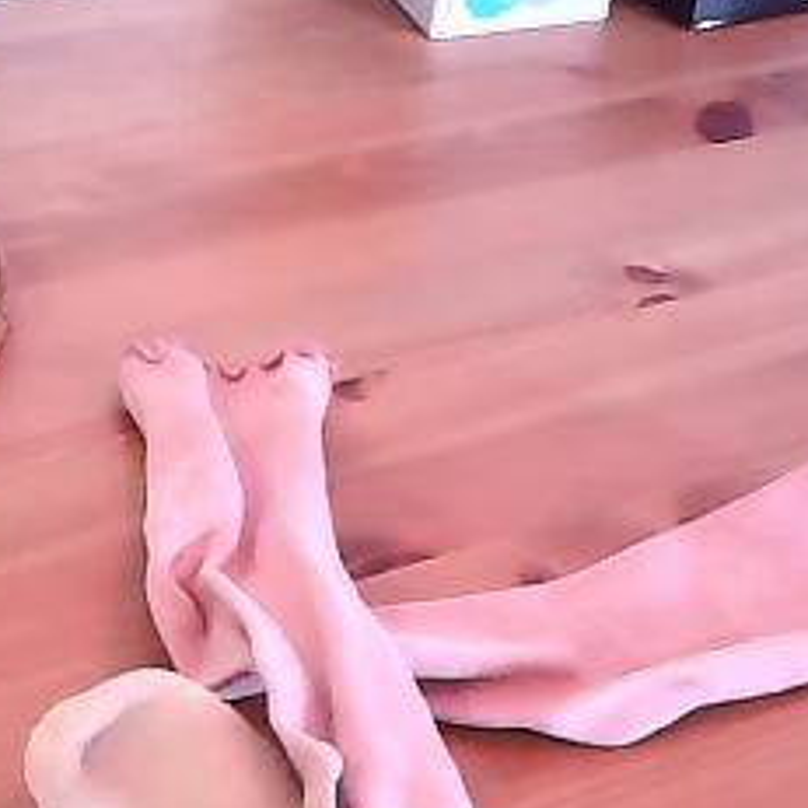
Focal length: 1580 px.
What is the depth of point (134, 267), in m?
0.606
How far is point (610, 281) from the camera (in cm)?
61.9
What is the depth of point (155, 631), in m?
0.470
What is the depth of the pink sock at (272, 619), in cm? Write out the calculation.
True span ~ 5.4 cm
Edges: (168, 653), (354, 593)
Span in the image = sqrt((354 - 168)**2 + (653 - 593)**2) = 195 px
Distance = focal length * true span / span in the image = 1580 * 5.4 / 195 = 43.8 cm
